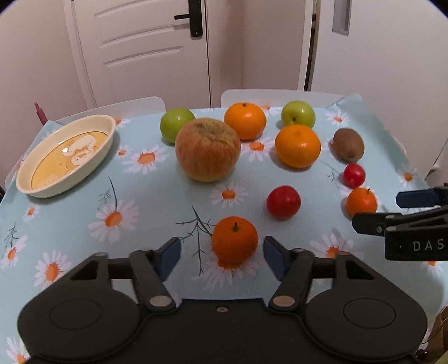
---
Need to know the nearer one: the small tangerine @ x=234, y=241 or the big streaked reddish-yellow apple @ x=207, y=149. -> The small tangerine
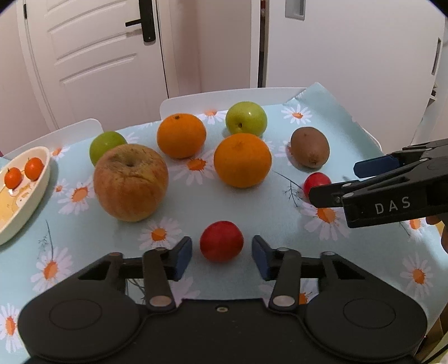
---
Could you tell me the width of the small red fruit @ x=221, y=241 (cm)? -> Around 3.2 cm
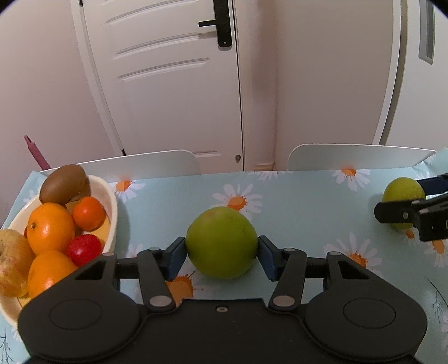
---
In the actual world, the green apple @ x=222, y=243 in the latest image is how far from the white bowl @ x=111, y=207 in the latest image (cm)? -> Around 12.4 cm
